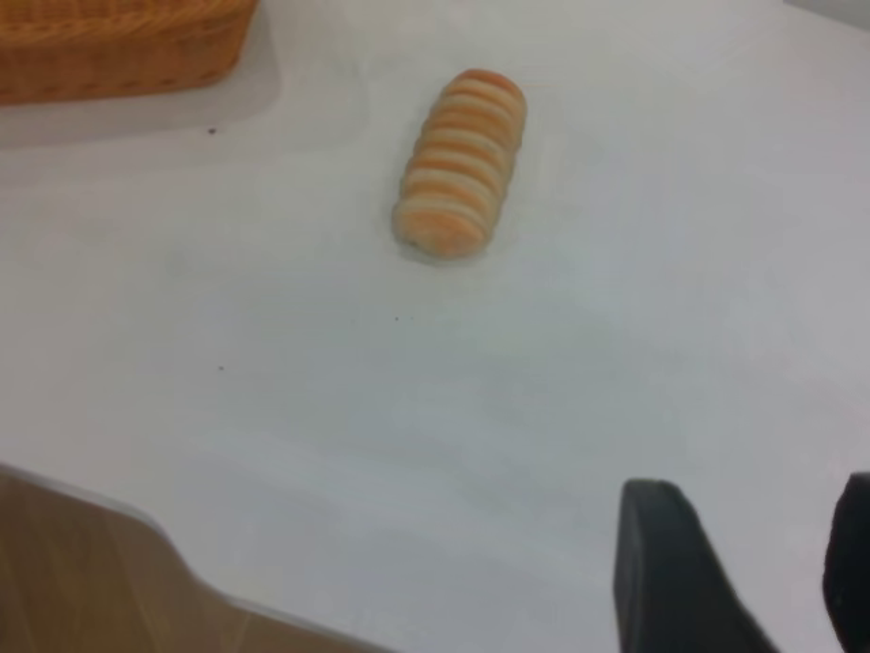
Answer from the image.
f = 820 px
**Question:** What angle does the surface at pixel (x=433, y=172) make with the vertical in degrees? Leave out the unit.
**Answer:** 72

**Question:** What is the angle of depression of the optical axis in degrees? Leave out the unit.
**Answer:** 58

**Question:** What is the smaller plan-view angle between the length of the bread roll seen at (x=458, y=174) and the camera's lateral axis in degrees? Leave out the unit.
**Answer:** 74

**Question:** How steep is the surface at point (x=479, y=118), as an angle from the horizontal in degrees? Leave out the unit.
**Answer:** 2

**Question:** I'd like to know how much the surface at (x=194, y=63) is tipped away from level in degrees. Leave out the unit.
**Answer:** 70

